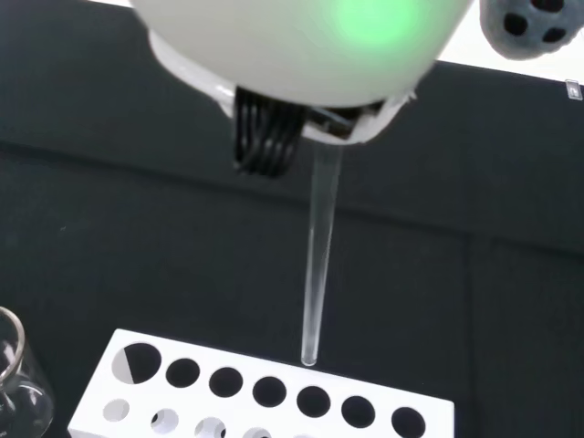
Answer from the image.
distance camera point x=406, y=179
I need it in m.
Answer: 0.644 meters
distance camera the rack seen at x=264, y=392
I need it in m.
Answer: 0.388 meters
distance camera point x=462, y=86
I need it in m.
Answer: 0.785 meters
distance camera point x=211, y=179
I need it in m.
Answer: 0.617 meters
distance camera point x=161, y=129
I need it in m.
Answer: 0.669 meters
distance camera point x=155, y=99
I need it in m.
Answer: 0.708 meters
